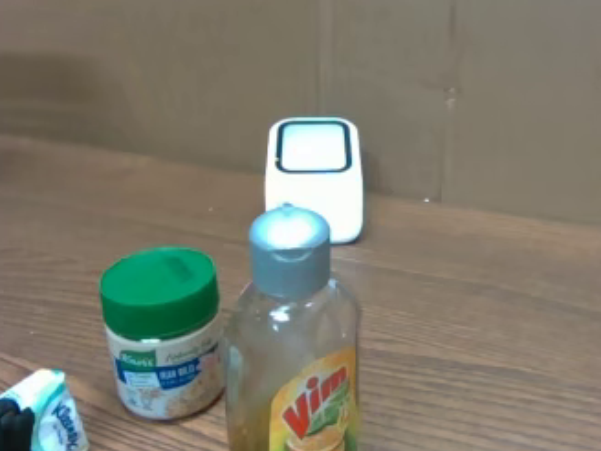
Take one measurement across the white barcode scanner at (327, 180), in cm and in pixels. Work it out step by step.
Actual size ≈ 8.8 cm
Edge pixels: (266, 180), (361, 180)
Size in pixels = 361 − 266 = 95 px
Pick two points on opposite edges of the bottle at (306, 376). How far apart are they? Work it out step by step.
Actual size ≈ 5.3 cm
Edge pixels: (228, 376), (356, 376)
Size in pixels = 356 − 228 = 128 px
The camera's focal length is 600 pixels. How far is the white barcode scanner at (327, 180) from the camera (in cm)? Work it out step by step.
Depth = focal length × actual size / size in pixels = 600 × 8.8 / 95 = 55.6 cm
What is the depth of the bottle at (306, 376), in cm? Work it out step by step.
Depth = focal length × actual size / size in pixels = 600 × 5.3 / 128 = 24.8 cm
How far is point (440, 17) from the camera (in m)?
0.583
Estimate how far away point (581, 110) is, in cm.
56.1
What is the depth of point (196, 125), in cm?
75.7
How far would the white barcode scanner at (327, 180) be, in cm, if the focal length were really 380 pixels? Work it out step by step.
Depth = focal length × actual size / size in pixels = 380 × 8.8 / 95 = 35.2 cm
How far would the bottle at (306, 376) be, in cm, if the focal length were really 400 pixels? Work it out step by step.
Depth = focal length × actual size / size in pixels = 400 × 5.3 / 128 = 16.6 cm
